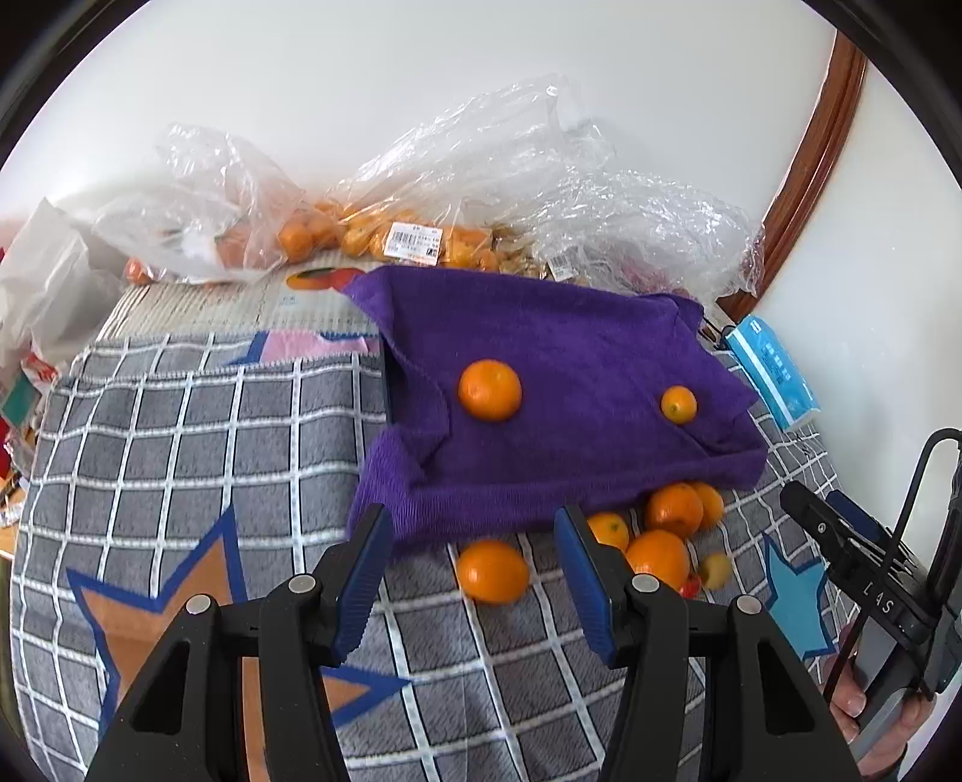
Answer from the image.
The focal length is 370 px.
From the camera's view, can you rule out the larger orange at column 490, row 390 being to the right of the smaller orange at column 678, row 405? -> yes
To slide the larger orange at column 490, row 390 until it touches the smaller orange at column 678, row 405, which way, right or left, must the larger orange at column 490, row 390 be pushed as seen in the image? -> right
